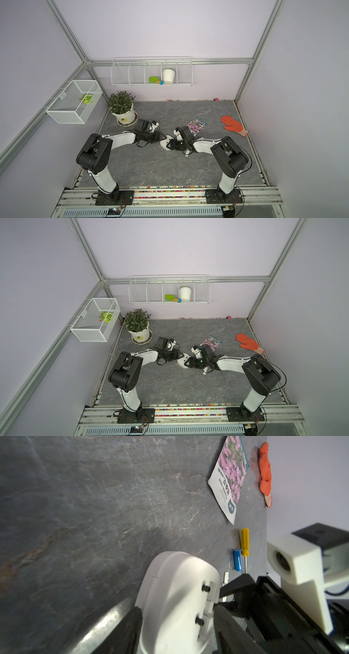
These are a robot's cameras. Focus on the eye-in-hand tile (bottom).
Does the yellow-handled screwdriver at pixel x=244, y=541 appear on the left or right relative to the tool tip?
Measured against the claw, the yellow-handled screwdriver at pixel x=244, y=541 lies right.
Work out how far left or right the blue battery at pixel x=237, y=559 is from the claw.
The side offset from the fingertips to the blue battery at pixel x=237, y=559 works out to 13.6 cm right.
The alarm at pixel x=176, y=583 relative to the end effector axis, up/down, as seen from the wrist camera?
In tool coordinates, the vertical delta from the gripper's pointing axis to the alarm at pixel x=176, y=583 is 1.8 cm up.
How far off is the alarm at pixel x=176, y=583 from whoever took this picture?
The range from the camera to the alarm at pixel x=176, y=583 is 9.7 cm.
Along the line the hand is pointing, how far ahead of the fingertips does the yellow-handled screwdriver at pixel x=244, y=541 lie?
Along the gripper's pointing direction, the yellow-handled screwdriver at pixel x=244, y=541 lies ahead of the fingertips by 20.4 cm.
